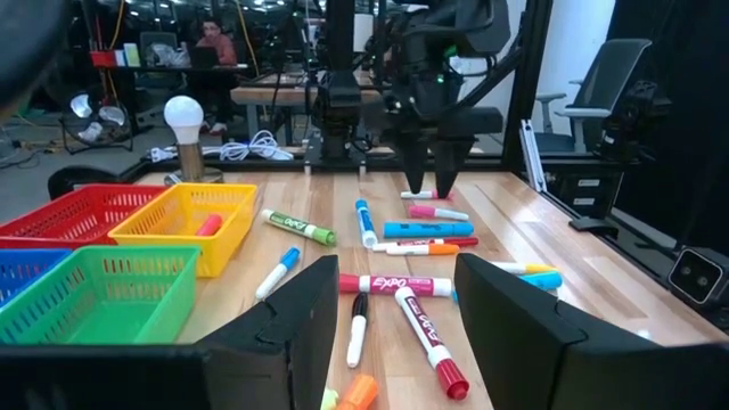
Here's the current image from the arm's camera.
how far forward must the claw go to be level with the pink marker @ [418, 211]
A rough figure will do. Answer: 42 centimeters
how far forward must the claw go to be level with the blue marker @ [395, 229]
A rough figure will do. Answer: 35 centimeters
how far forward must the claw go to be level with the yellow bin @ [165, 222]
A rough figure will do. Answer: 33 centimeters
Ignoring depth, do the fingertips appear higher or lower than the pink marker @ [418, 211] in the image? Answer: lower
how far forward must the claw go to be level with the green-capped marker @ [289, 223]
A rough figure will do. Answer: 36 centimeters
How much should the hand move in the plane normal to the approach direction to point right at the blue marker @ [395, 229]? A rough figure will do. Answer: right 3 centimeters; down 14 centimeters
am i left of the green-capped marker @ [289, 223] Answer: no
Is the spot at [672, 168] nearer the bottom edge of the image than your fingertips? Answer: no
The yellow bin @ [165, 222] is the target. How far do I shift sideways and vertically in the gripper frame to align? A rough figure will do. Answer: left 27 centimeters; down 12 centimeters
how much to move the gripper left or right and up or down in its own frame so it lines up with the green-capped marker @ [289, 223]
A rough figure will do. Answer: left 11 centimeters; down 13 centimeters
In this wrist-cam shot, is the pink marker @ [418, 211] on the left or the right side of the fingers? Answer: right
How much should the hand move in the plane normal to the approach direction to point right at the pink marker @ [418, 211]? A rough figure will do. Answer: right 7 centimeters; down 14 centimeters
